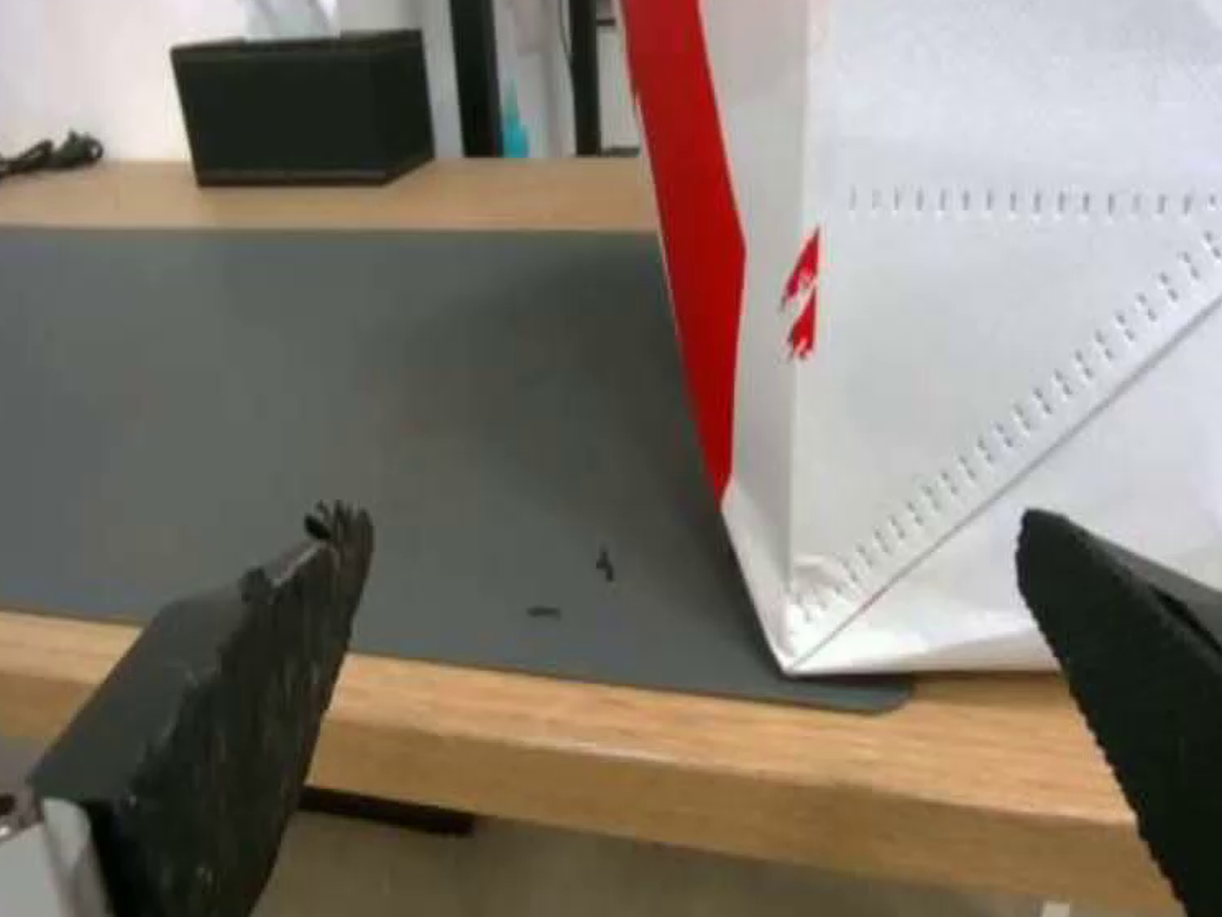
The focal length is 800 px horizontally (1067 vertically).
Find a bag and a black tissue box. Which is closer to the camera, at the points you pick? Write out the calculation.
Bag: at (1048, 229), depth ≈ 18.1 cm
Black tissue box: at (304, 109), depth ≈ 73.7 cm
Comparison: 18.1 < 73.7
Closer to the camera: bag
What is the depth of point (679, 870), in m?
1.22
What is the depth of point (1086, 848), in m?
0.19
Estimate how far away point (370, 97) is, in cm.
72.4
